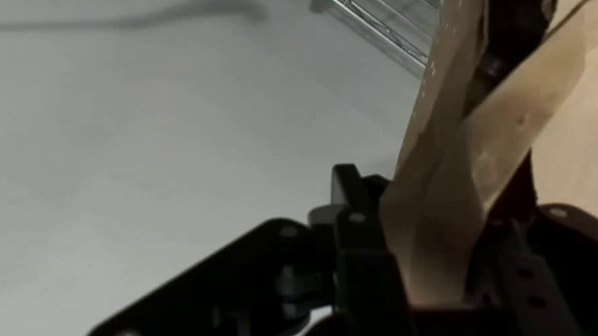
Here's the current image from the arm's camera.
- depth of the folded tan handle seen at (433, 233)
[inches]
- Roughly 5.0 in
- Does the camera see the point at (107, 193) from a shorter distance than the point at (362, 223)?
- No
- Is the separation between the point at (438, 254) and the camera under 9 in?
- Yes
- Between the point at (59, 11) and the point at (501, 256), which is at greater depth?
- The point at (59, 11)
